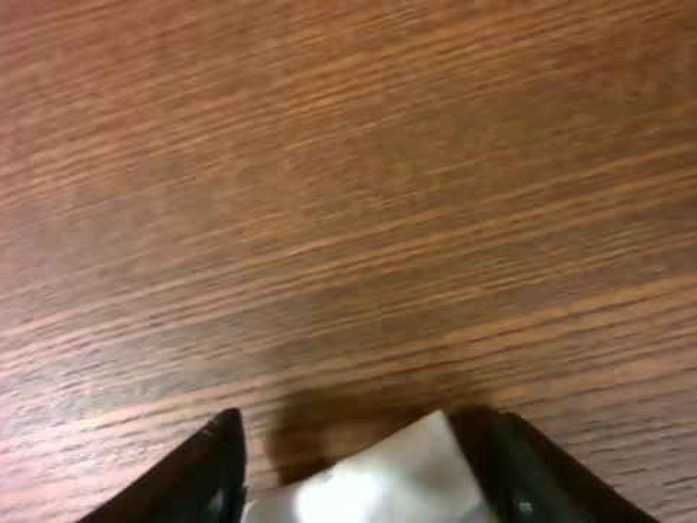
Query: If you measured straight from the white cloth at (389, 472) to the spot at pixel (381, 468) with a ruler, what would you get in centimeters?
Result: 0.2 cm.
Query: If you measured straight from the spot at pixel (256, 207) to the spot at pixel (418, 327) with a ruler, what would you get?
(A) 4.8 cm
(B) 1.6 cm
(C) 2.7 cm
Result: (A)
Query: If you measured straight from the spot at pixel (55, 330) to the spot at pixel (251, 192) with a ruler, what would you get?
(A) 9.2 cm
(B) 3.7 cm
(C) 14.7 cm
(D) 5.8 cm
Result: (D)
